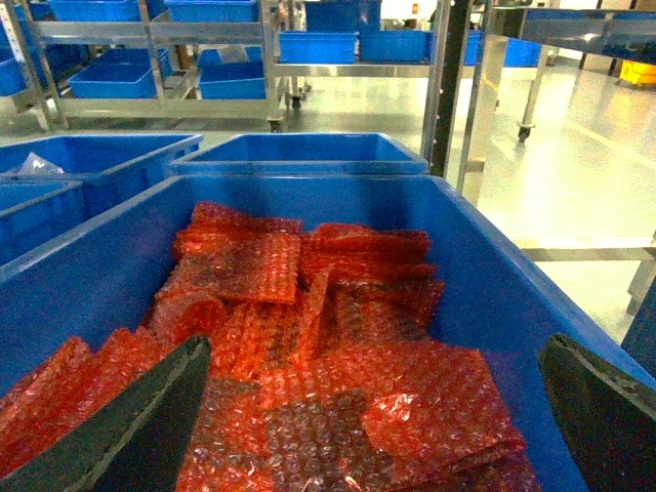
Find any red bubble-wrap bags. Give the pixel, then the depth in centimetres. Write "n/a" for anything that's not in the picture. x=308, y=338, 32.2 cm
